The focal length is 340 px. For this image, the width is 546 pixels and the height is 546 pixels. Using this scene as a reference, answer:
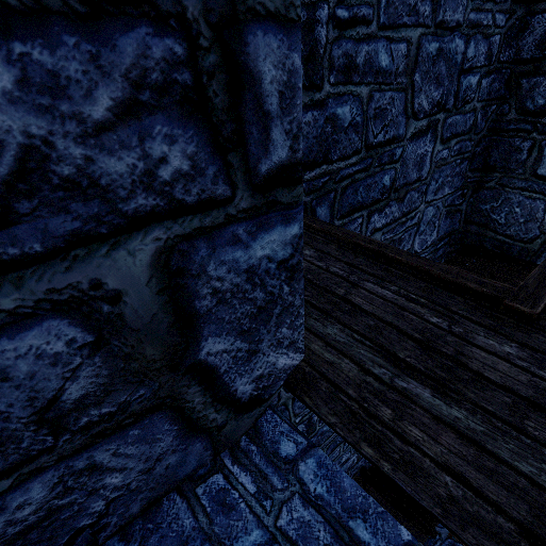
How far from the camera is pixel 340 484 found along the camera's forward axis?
1.23 meters

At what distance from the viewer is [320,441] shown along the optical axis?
6.07 meters

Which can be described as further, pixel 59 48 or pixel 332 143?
pixel 332 143

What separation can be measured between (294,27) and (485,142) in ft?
19.7

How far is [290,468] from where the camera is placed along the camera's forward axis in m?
1.29

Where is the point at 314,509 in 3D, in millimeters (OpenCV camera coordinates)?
(150, 855, 1162)

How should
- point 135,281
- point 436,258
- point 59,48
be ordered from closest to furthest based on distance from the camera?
point 59,48
point 135,281
point 436,258

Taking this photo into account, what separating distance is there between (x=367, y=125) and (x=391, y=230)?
164cm

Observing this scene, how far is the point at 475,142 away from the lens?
18.2ft

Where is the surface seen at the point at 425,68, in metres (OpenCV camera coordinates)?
(1.72, -2.28, 3.98)

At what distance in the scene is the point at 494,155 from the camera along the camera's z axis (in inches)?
224

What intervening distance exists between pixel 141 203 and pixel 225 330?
0.49 meters

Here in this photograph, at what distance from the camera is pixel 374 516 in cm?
113

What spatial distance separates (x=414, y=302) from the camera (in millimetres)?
2120

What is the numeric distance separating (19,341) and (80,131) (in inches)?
17.5

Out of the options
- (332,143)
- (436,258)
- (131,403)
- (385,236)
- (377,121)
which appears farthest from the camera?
(436,258)

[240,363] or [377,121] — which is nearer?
[240,363]

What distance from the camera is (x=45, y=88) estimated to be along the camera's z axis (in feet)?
2.02

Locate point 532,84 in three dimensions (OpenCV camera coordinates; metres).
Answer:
(3.79, -2.72, 5.09)

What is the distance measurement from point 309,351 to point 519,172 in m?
5.73

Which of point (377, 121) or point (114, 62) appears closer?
point (114, 62)

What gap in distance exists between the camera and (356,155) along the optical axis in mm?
3744

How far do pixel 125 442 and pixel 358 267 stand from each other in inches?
76.9
